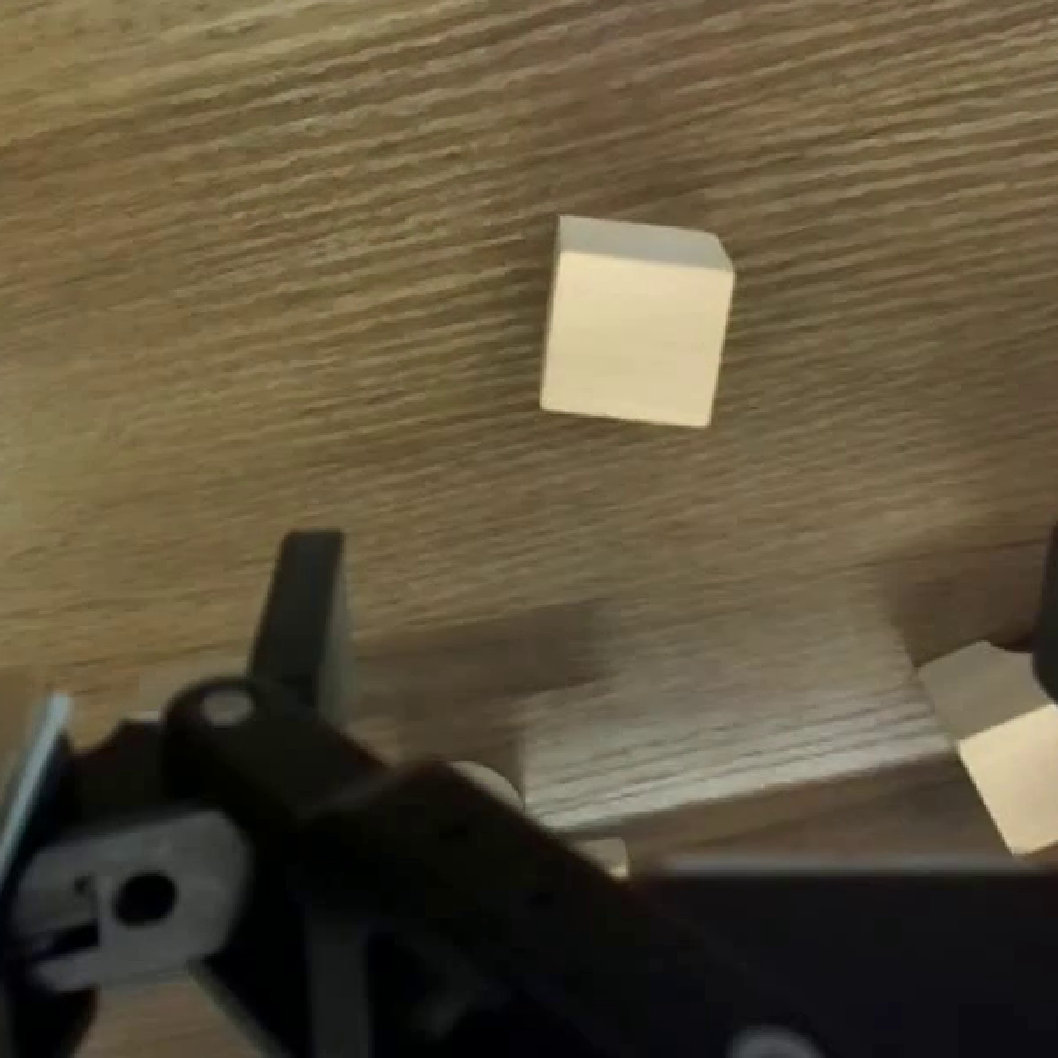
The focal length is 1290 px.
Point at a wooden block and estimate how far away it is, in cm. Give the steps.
Pixel: (637, 339)
Edge pixels: (627, 420), (649, 224)
Apparent size = √((649 - 627)² + (420 - 224)²) = 197 px
Physical size ≈ 3.6 cm
Depth = focal length · physical size / apparent size = 1290 · 3.6 / 197 = 23.6 cm
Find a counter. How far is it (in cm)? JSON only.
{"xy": [95, 234], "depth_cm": 25.7}
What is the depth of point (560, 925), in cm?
8.1
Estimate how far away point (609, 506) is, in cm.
26.8
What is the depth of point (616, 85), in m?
0.24
